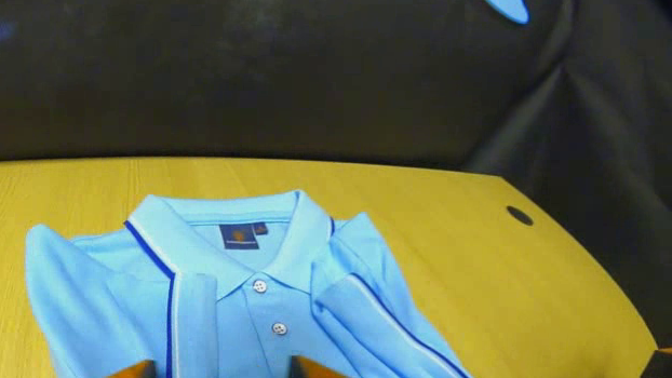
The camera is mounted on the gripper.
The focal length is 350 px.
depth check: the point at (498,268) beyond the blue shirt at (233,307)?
Yes

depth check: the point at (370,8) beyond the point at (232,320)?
Yes

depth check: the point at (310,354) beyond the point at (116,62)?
No

